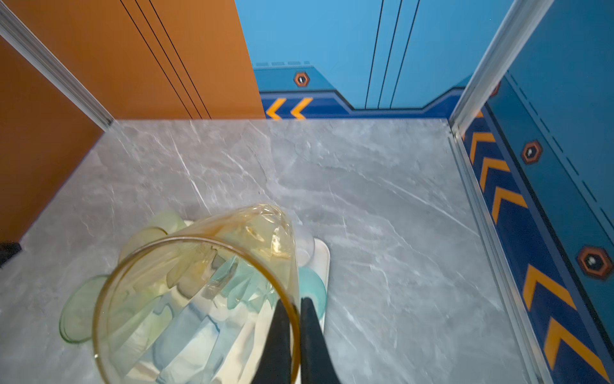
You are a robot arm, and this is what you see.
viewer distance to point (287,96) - 657 mm
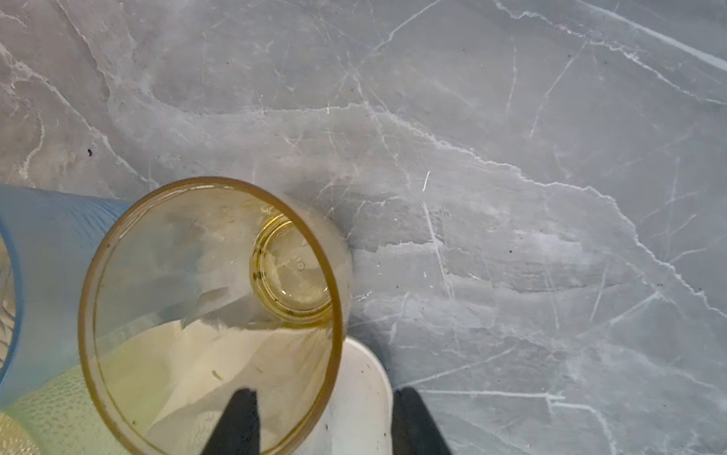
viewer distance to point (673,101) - 258 mm
